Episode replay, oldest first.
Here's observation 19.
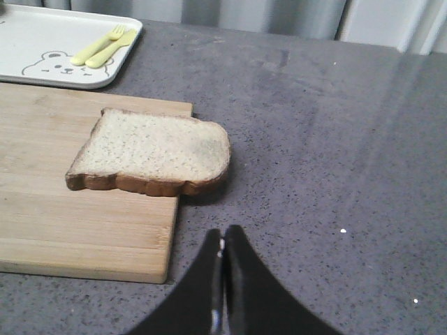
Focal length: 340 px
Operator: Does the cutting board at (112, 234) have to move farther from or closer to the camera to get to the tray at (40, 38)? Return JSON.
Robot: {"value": "farther"}
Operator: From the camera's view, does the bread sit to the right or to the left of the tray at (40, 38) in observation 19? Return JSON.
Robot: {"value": "right"}
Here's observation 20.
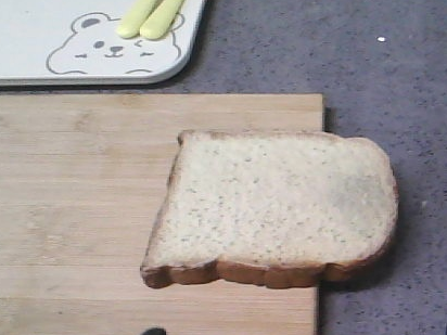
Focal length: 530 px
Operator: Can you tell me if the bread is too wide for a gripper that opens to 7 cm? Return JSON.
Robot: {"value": true}
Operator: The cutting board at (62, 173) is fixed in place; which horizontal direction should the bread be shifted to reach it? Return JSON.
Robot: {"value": "left"}
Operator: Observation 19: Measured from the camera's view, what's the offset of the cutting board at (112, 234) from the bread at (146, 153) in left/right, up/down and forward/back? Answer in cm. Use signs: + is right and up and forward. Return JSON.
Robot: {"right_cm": -1.5, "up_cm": -6.3, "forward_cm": -5.3}
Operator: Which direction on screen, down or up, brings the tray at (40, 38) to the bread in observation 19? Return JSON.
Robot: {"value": "down"}
